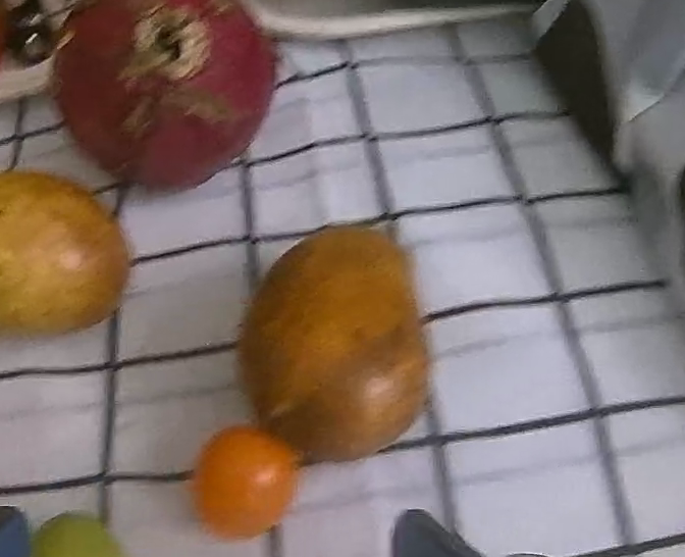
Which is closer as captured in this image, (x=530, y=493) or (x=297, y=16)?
(x=530, y=493)

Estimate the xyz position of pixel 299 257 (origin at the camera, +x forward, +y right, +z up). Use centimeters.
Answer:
(20.5, -1.2, 0.6)

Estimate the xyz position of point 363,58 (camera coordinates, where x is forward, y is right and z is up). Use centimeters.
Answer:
(30.1, 1.0, 8.8)

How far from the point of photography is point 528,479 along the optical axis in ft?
0.637

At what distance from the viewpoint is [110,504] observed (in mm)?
197

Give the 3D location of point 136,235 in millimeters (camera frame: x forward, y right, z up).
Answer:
(256, -70, 15)

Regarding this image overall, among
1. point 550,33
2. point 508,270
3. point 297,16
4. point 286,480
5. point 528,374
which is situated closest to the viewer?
point 286,480

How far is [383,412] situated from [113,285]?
0.090 metres

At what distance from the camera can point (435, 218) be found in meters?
0.248

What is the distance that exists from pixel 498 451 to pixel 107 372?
118 millimetres

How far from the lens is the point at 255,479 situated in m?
0.181

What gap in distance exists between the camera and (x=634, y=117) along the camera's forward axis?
234mm

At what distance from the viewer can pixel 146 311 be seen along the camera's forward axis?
23.8cm

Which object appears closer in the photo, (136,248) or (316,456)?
(316,456)

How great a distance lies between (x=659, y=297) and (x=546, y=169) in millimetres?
61

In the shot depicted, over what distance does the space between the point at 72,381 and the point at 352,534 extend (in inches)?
3.89

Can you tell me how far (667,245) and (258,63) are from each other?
0.466ft

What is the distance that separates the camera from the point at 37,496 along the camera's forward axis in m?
0.200

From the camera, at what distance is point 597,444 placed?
7.82 inches

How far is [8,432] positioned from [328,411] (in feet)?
0.345

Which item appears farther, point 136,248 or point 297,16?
point 297,16

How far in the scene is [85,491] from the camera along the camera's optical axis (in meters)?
0.200

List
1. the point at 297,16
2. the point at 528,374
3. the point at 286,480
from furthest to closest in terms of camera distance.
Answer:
the point at 297,16 > the point at 528,374 > the point at 286,480
